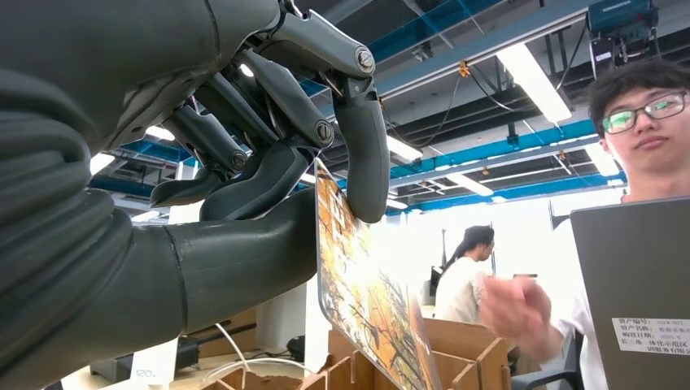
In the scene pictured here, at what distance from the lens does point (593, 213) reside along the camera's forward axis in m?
0.266
